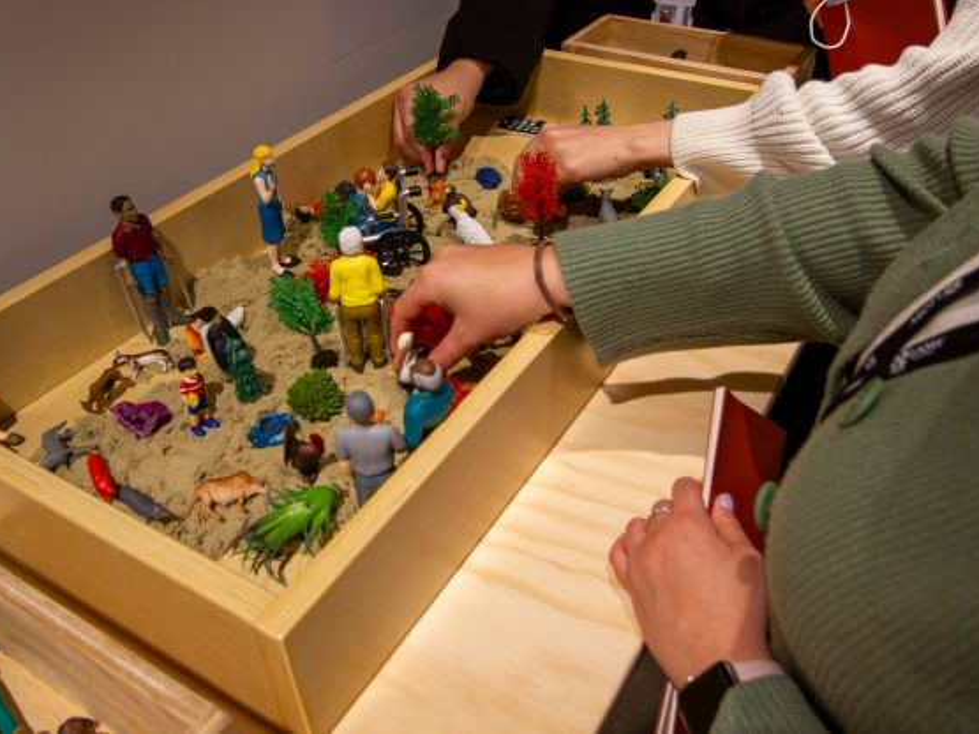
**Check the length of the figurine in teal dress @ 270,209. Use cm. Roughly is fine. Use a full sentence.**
From one end to the other, the figurine in teal dress @ 270,209 is roughly 12 cm.

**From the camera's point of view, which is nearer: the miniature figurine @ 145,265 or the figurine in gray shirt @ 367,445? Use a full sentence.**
In the comparison between the miniature figurine @ 145,265 and the figurine in gray shirt @ 367,445, the closer to the camera is the figurine in gray shirt.

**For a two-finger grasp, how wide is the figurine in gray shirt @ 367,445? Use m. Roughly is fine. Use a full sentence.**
The true width of the figurine in gray shirt @ 367,445 is 0.05 m.

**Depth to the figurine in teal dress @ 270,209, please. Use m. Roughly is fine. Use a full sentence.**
The range from the camera to the figurine in teal dress @ 270,209 is 0.92 m.

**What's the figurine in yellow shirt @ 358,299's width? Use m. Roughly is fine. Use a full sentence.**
To grasp the figurine in yellow shirt @ 358,299, the gripper must open about 0.04 m.

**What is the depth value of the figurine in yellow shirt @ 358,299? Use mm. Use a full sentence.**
The distance between the lens and the figurine in yellow shirt @ 358,299 is 808 mm.

